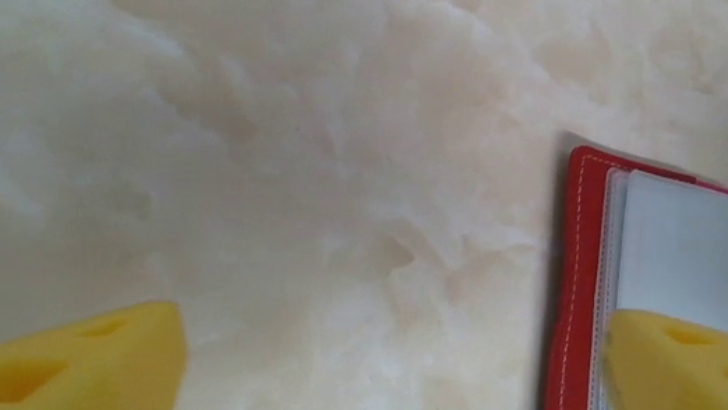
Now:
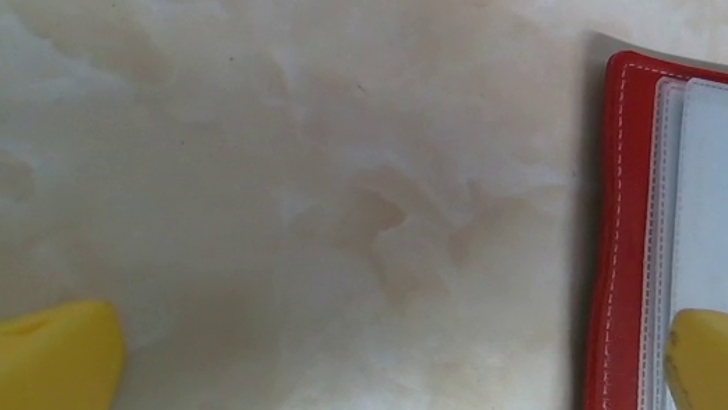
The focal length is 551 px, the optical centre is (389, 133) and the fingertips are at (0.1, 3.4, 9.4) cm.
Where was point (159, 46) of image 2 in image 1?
[248, 116]
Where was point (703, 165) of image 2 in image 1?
[641, 237]
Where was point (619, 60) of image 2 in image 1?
[580, 152]
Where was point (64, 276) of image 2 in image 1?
[164, 281]
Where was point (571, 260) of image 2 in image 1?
[538, 306]
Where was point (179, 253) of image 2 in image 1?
[247, 272]
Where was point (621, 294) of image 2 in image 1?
[576, 333]
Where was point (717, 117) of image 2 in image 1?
[653, 202]
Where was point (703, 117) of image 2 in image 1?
[642, 201]
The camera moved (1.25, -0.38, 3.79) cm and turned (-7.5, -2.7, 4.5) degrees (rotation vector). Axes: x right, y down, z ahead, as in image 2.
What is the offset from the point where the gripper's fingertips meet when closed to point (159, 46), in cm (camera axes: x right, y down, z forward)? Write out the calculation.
In image 1: (248, 116)
Lens distortion: small
With the camera's turn undone = (248, 116) rotated by (7.5, 2.7, -4.5) degrees = (270, 54)
Disparity in x = 270 − 159 = 111 px
Pixels from centre = 270 − 389 = -119 px
Depth = (focal length × move right − pixels from centre × move ahead) / disparity = (551 × 1.25 − (-119) × 3.79) / 111 = (688.75 − (-451.01)) / 111 = 1139.76 / 111 = 10.3 cm
Right of the camera = (x − centre x) × depth / focal length = (159 − 389) × 10.3 / 551 = -4.3 cm
Down from the camera = (y − centre y) × depth / focal length = (46 − 133) × 10.3 / 551 = -1.6 cm
From the fingertips = (right, down, depth) − fingertips = (-4.3, -1.6, 10.3) − (0.1, 3.4, 9.4) = (-4.4, -5.0, 0.9) cm
Would the fingertips close on that exact spot? no
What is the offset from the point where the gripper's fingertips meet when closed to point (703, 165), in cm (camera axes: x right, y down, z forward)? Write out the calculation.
In image 1: (641, 237)
Lens distortion: small
With the camera's turn undone = (641, 237) rotated by (7.5, 2.7, -4.5) degrees = (674, 144)
Disparity in x = 674 − 703 = -29 px
Pixels from centre = 674 − 389 = 285 px
Depth = (focal length × move right − pixels from centre × move ahead) / disparity = (551 × 1.25 − 285 × 3.79) / (-29) = (688.75 − 1080.15) / (-29) = -391.4 / (-29) = 13.5 cm
Right of the camera = (x − centre x) × depth / focal length = (703 − 389) × 13.5 / 551 = 7.7 cm
Down from the camera = (y − centre y) × depth / focal length = (165 − 133) × 13.5 / 551 = 0.8 cm
From the fingertips = (right, down, depth) − fingertips = (7.7, 0.8, 13.5) − (0.1, 3.4, 9.4) = (7.6, -2.6, 4.1) cm
Would the fingertips close on that exact spot? no
